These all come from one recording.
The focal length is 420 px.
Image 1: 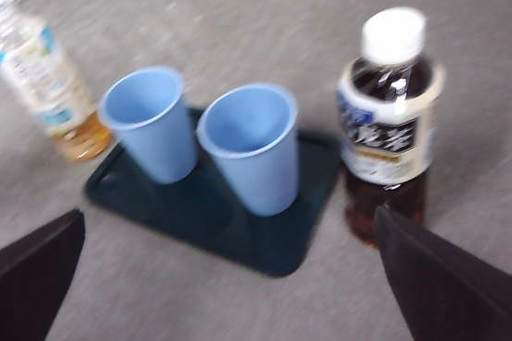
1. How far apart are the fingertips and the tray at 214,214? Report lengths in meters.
I'd put it at 0.312 metres.
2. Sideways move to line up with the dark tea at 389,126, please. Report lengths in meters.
Close to 0.095 metres to the right.
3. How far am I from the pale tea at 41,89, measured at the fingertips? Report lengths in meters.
About 0.391 metres.
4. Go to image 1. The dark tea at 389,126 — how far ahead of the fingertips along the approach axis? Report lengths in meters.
Estimated 0.128 metres.
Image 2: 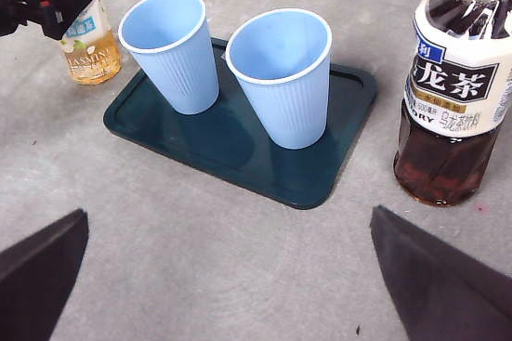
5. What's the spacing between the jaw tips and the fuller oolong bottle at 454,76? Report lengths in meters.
About 0.162 metres from the fuller oolong bottle at 454,76.
